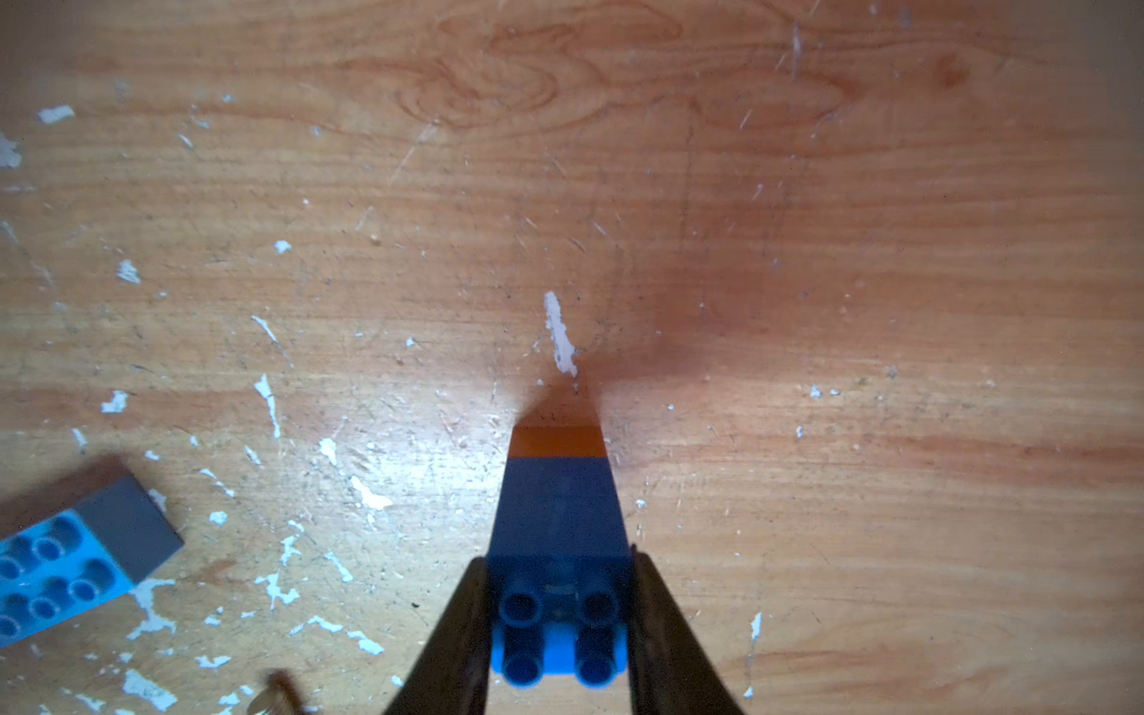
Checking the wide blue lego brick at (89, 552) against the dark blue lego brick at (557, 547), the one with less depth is the dark blue lego brick.
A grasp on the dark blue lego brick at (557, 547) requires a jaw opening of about 2.9 centimetres.
